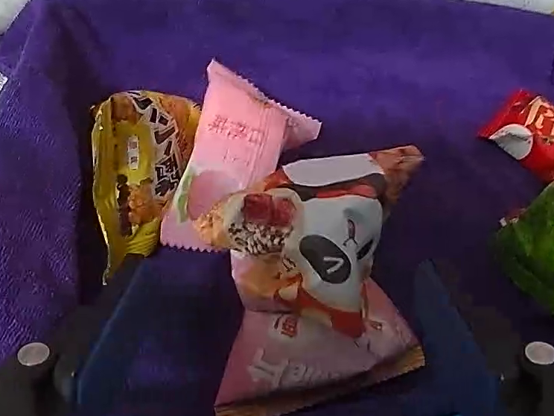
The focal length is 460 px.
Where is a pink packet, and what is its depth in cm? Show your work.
Pixel: (235, 156)
Opposite edges: (175, 245), (265, 95)
Span in the image = √((265 - 175)² + (245 - 95)²) = 175 px
Physical span ≈ 6.6 cm
Depth = focal length · physical span / span in the image = 460 · 6.6 / 175 = 17.3 cm
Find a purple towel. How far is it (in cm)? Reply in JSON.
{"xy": [369, 74], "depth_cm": 24.8}
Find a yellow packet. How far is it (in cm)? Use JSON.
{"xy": [138, 171], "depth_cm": 14.4}
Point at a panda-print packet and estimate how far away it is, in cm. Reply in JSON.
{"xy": [332, 245], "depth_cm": 11.9}
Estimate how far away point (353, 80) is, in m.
0.24
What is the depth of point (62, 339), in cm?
7.5
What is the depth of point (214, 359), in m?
0.15
